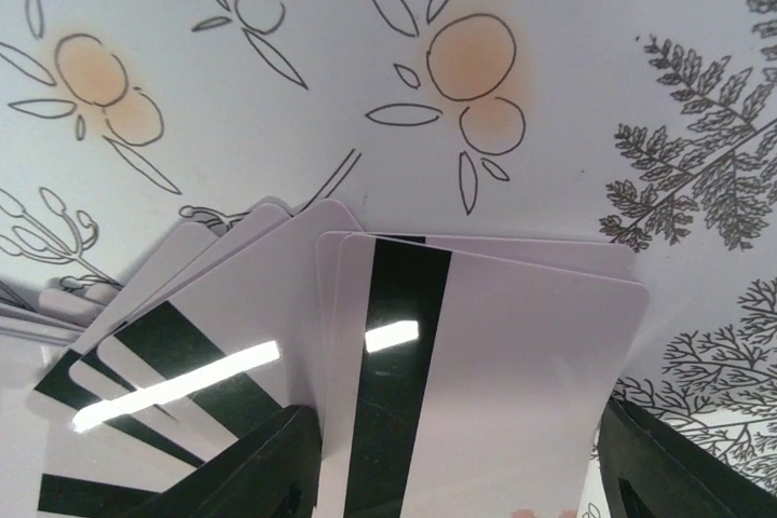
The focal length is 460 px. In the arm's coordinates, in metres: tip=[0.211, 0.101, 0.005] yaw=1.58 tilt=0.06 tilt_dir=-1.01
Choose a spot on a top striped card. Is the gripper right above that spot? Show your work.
Top striped card: pixel (481, 368)
Going straight down, the gripper lands at: (464, 424)
Offset right in the picture ≈ 0.004 m
Offset up in the picture ≈ 0.015 m
Picture right, in the arm's axes = (cos(yaw), sin(yaw)) = (cos(1.58), sin(1.58)) = (-0.009, 1.000)
Picture up, in the arm's axes = (-sin(yaw), cos(yaw)) = (-1.000, -0.009)
Move = offset right * picture right + offset up * picture up = 0.004 * (-0.009, 1.000) + 0.015 * (-1.000, -0.009) = (-0.015, 0.004) m
Goal = tip + move = (0.211, 0.101) + (-0.015, 0.004) = (0.196, 0.105) m
Distance to move = sqrt((-0.015)^2 + 0.004^2) = 0.016 m
Lined up (within 0.02 m)? 0.016 < 0.02, so yes
